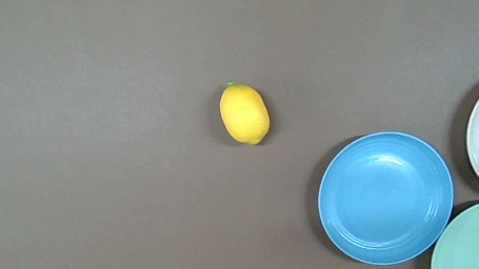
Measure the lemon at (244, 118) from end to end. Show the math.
True span ≈ 8.1 cm
Opposite edges: (244, 84), (244, 143)
Apparent span = 143 - 84 = 59 px
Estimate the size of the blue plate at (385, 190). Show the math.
True span ≈ 19.5 cm
Opposite edges: (319, 198), (453, 198)
Apparent span = 453 - 319 = 134 px
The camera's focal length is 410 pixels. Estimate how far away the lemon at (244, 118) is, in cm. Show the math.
Distance = focal length · true span / apparent span = 410 · 8.1 / 59 = 56.3 cm
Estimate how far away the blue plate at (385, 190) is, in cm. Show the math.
Distance = focal length · true span / apparent span = 410 · 19.5 / 134 = 59.7 cm
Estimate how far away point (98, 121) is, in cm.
61.3
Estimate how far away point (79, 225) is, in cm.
63.5
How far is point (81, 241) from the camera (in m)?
0.64
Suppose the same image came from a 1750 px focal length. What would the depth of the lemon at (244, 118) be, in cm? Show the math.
Distance = focal length · true span / apparent span = 1750 · 8.1 / 59 = 240.3 cm
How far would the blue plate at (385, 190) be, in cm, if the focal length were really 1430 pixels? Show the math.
Distance = focal length · true span / apparent span = 1430 · 19.5 / 134 = 208.1 cm
